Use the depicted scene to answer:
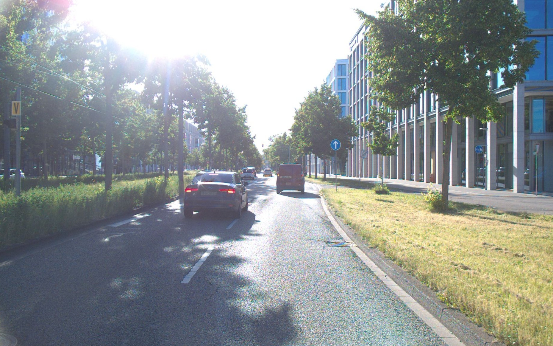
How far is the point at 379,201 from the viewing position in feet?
67.6

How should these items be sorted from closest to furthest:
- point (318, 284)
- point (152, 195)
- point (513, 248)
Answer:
point (318, 284) < point (513, 248) < point (152, 195)

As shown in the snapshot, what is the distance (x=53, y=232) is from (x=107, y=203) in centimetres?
420

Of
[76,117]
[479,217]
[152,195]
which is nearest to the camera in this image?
[479,217]

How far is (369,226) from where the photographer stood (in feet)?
36.9

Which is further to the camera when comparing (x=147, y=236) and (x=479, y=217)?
(x=479, y=217)

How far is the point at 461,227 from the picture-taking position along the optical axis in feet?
38.8

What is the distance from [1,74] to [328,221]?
29.7 meters

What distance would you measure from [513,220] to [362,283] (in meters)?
9.12

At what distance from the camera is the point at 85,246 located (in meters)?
9.06

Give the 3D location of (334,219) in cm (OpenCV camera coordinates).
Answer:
(180, 137, 1480)

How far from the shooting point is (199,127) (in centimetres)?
4429

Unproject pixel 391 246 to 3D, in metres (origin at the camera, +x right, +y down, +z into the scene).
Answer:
(2.03, 1.23, 8.42)

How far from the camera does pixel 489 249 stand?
8133 mm

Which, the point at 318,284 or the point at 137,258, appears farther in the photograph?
the point at 137,258

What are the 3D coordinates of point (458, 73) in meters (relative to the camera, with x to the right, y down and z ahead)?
(5.91, -3.08, 15.55)

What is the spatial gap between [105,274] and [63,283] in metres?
0.70

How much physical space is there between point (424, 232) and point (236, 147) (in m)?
67.6

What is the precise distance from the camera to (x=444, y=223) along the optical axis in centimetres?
1266

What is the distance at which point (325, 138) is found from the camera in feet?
185

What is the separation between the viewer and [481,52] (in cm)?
1569

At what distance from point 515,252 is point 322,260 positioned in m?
3.16

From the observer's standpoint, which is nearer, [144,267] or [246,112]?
[144,267]
